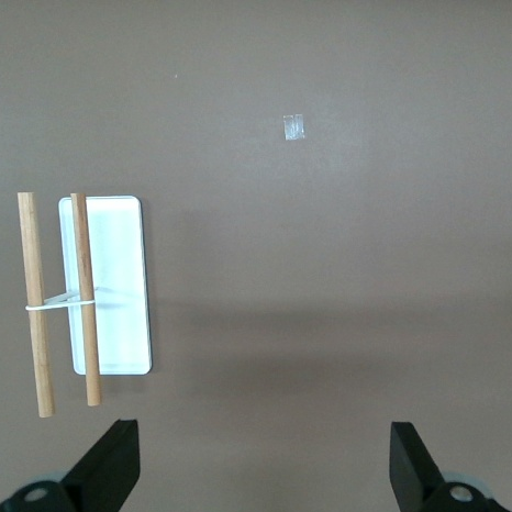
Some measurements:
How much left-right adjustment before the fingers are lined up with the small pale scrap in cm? About 1.0 centimetres to the right.
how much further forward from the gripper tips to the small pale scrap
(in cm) 39.2 centimetres more.
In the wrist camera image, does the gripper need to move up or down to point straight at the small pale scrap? Nudge it up.
